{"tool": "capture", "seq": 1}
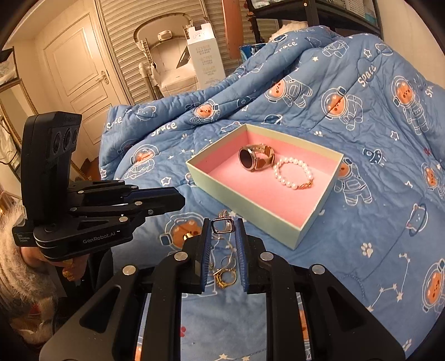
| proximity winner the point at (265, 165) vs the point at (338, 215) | the point at (338, 215) |
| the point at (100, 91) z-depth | 149 cm |
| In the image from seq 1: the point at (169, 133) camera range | 41 cm |
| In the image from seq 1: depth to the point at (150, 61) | 101 cm |
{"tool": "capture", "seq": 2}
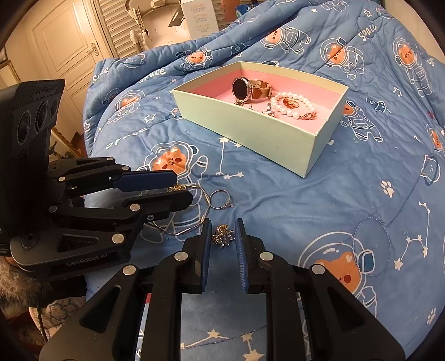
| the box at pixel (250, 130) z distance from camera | 16 cm |
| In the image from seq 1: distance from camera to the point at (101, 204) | 15 cm |
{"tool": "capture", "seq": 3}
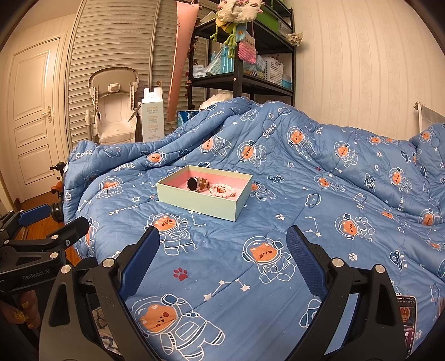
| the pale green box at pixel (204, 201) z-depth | 35 cm |
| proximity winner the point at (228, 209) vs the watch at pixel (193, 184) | the point at (228, 209) |
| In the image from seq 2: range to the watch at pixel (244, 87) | 22 cm |
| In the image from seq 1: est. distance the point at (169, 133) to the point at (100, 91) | 197 cm |
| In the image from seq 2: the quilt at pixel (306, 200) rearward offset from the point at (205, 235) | 3 cm |
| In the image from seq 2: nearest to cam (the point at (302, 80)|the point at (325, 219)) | the point at (325, 219) |
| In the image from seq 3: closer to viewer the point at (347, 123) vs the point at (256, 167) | the point at (256, 167) |
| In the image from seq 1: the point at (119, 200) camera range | 16 cm |
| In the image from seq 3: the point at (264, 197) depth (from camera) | 43 cm |
